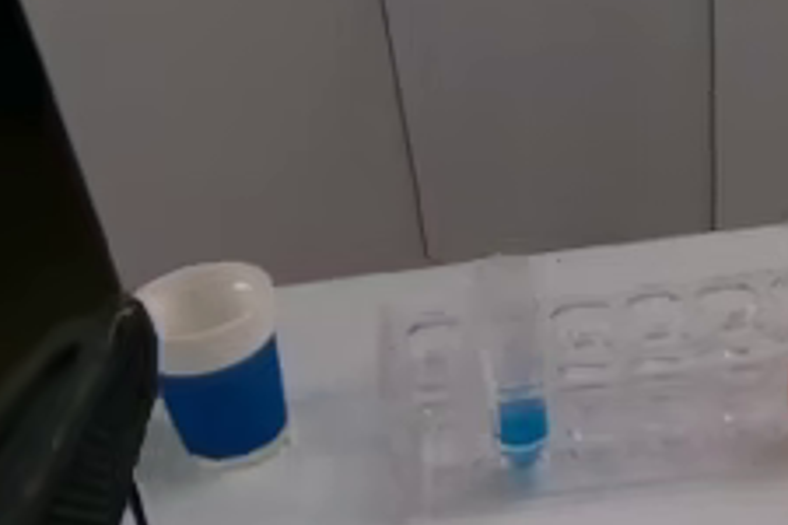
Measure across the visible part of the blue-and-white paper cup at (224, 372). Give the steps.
True size ≈ 10.6 cm
Edge pixels: (200, 267), (245, 461)
Size in pixels = sqrt((245 - 200)^2 + (461 - 267)^2) = 199 px
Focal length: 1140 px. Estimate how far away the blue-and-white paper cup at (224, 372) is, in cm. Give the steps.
Distance from the camera = focal length * true size / size in pixels = 1140 * 10.6 / 199 = 60.7 cm
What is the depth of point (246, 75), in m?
1.331
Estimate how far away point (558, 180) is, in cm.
148.7
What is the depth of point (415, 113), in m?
1.410
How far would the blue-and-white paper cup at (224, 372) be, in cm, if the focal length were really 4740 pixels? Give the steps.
Distance from the camera = focal length * true size / size in pixels = 4740 * 10.6 / 199 = 252.5 cm
